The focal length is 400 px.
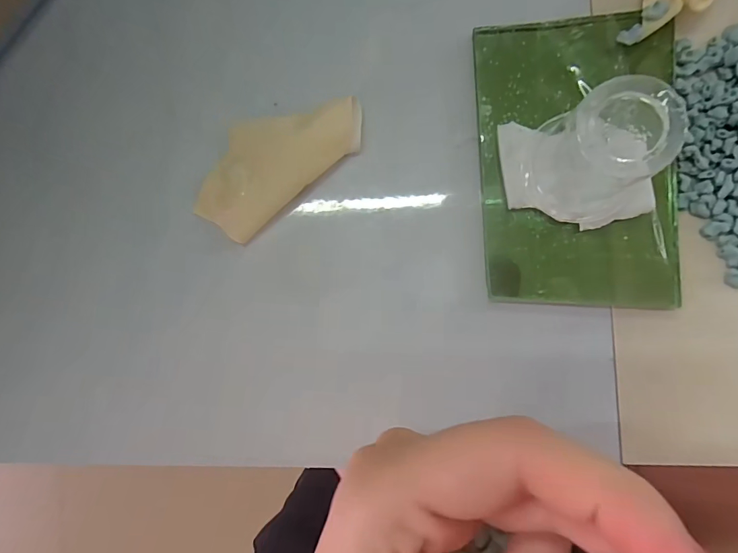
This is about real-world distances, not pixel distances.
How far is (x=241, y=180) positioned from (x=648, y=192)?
0.480ft

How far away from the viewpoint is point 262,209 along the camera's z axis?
0.15m

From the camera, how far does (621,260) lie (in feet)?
0.45

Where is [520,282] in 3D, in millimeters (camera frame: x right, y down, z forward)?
(55, 2, 143)

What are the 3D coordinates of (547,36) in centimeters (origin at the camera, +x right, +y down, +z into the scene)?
(6.5, -8.8, 14.5)

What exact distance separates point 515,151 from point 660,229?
0.06 metres

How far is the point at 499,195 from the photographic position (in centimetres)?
14.4

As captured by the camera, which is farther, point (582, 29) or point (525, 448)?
point (582, 29)

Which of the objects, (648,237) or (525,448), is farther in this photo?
(648,237)

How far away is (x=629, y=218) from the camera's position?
13.7 centimetres

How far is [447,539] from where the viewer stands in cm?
9.2

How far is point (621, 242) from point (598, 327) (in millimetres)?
31

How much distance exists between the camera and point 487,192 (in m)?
0.14

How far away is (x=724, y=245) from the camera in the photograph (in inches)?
5.34

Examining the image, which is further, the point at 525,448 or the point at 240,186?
the point at 240,186

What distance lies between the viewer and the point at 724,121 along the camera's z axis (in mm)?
133

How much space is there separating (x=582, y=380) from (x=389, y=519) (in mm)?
91

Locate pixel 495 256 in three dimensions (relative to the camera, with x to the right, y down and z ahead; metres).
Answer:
(0.046, -0.007, 0.145)

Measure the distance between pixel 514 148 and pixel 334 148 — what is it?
0.07 m

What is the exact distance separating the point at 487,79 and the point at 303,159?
74mm

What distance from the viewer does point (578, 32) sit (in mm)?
143
